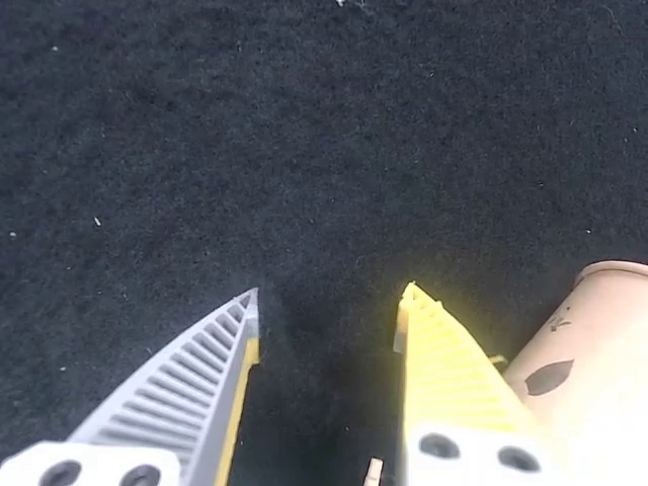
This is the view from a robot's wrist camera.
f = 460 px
(1) Range to the loose cup at <597, 335>? Answer in inches. No need to be exact. Format: JSON
Solution: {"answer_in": 5}
(2) What's the camera depth reading for pixel <604, 346>? Answer in inches. No need to be exact. Format: JSON
Solution: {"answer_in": 5}
(3) Camera-to-pixel <449, 155> range? Answer in inches. No need to be exact. Format: JSON
Solution: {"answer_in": 7}
(4) Let me know the depth of pixel <422, 278>. Answer in inches. No need to be exact. Format: JSON
Solution: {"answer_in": 6}
(5) Say whether pixel <458, 399> sits closer to the lens than pixel <587, 132> does. Format: JSON
Solution: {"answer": true}
(6) Give the depth of pixel <130, 62> relative to the camera. Answer in inches. No need to be exact. Format: JSON
Solution: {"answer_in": 6}
(7) Depth of pixel <514, 432> from the viewer? Answer in inches. No need to be exact. Format: JSON
Solution: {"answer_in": 3}
